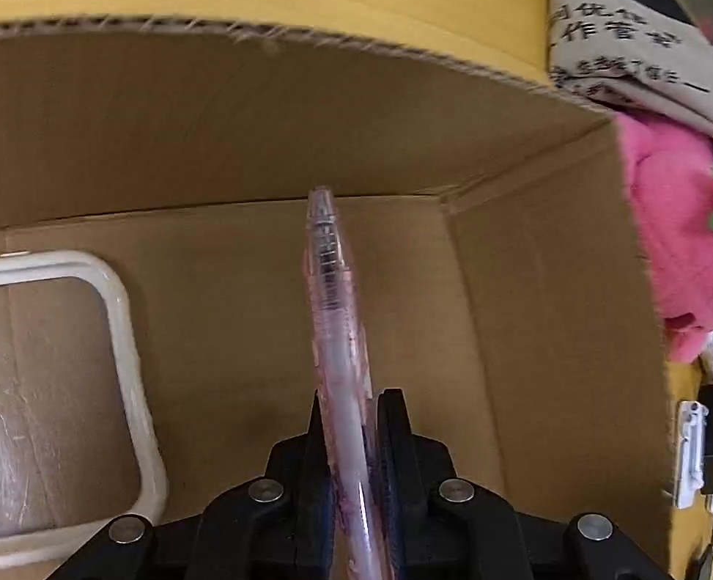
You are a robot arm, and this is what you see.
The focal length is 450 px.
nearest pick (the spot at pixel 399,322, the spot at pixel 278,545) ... The spot at pixel 278,545
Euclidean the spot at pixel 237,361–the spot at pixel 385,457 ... 6 centimeters
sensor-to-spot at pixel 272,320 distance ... 14 centimeters
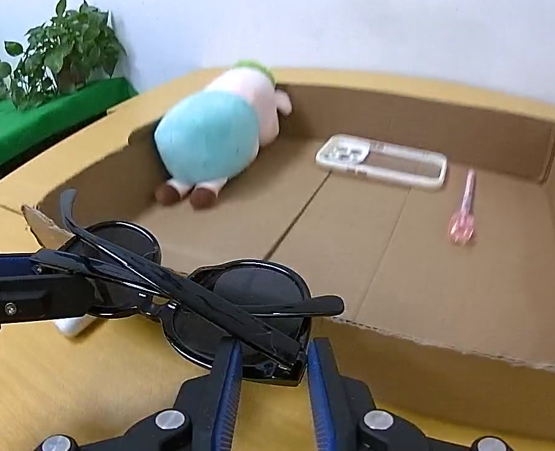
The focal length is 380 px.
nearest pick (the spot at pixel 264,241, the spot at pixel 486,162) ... The spot at pixel 264,241
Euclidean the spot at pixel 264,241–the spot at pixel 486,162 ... 29 centimeters
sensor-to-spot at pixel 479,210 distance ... 34 centimeters
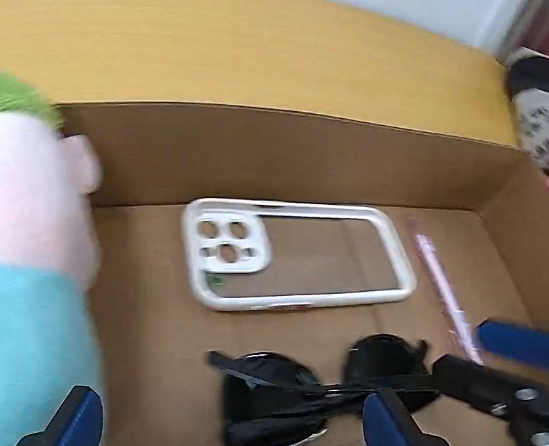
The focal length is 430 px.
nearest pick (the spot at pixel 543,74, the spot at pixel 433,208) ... The spot at pixel 433,208
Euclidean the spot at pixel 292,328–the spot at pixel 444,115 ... 40 centimeters
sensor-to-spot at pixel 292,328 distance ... 24 centimeters
